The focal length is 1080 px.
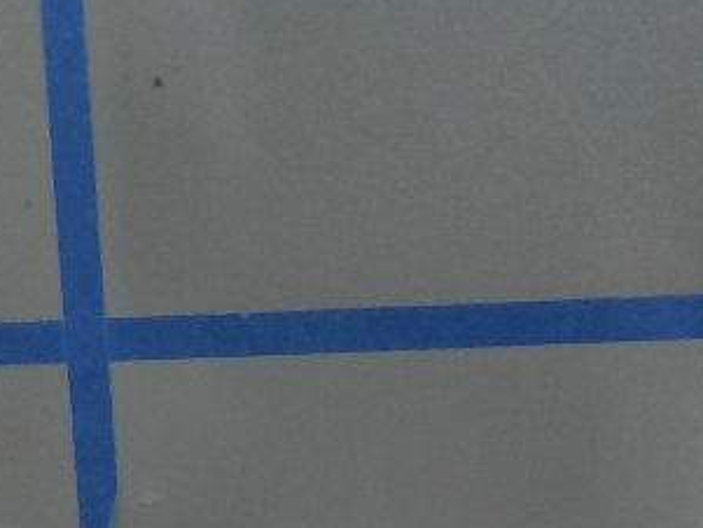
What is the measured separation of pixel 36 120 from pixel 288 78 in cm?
6.3

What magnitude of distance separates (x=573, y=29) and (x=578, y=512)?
0.113 m

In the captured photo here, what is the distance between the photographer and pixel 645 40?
24.0 cm

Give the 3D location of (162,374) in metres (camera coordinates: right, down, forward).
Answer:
(-0.046, 0.027, 0.272)

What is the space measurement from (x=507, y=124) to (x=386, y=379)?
67 millimetres

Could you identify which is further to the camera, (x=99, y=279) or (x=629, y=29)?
(x=99, y=279)

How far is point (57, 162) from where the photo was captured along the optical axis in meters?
0.275

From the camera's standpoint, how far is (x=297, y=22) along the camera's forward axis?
0.858 feet

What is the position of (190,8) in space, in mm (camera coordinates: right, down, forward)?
(-37, -61, 267)

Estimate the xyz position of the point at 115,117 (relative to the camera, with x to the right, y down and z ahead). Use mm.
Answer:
(-56, -35, 271)

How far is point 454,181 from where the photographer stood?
253mm

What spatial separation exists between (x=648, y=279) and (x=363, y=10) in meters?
0.092

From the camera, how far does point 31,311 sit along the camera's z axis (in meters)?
0.278

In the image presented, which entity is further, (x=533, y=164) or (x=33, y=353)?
(x=33, y=353)

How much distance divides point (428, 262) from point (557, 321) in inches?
1.32

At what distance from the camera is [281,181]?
26.4cm

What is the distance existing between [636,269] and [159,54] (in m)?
0.124

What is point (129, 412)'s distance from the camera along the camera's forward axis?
0.899 ft

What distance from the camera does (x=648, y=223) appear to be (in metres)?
0.242

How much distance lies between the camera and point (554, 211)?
246 millimetres
